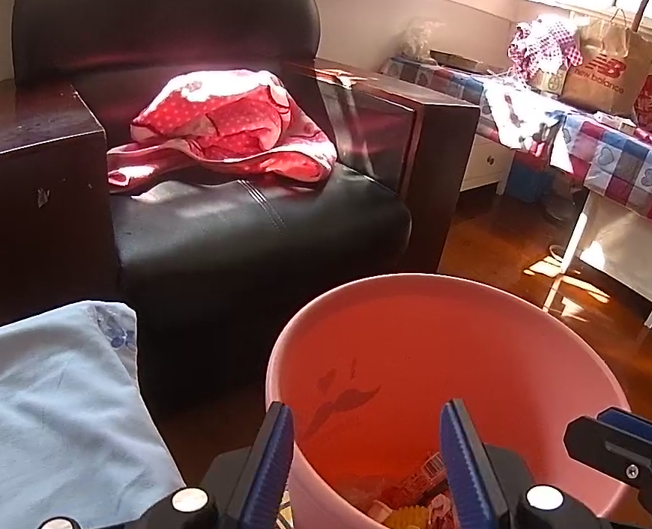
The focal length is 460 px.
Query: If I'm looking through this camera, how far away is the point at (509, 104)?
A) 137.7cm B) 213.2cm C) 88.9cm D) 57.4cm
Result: A
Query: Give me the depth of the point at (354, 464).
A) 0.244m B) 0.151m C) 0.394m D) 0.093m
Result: C
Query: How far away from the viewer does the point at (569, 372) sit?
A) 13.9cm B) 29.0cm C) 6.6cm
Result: B
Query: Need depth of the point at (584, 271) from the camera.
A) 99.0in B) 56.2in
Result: B
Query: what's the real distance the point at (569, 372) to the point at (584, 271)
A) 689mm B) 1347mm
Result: B
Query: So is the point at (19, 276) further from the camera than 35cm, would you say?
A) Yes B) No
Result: A
